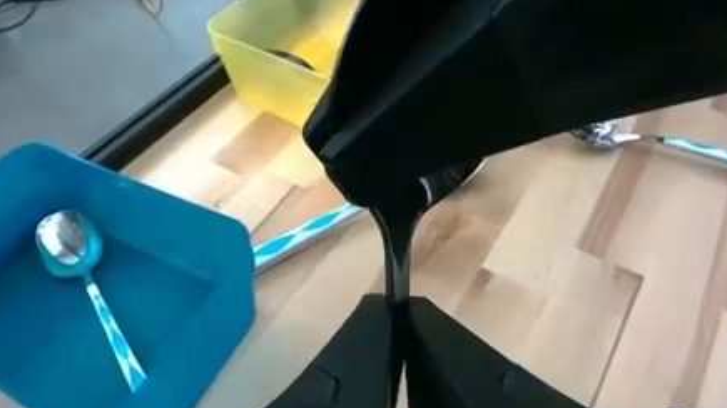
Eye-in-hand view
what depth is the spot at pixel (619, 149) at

Approximately 15.9 inches

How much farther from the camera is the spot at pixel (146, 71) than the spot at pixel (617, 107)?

Approximately 75.0 inches

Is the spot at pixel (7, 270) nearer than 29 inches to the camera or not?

Yes

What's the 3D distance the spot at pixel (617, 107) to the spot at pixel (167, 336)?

Approximately 11.2 inches

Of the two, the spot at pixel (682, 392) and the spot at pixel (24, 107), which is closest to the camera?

The spot at pixel (682, 392)

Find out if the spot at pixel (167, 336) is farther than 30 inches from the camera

No

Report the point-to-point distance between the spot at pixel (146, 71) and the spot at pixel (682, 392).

Approximately 81.3 inches

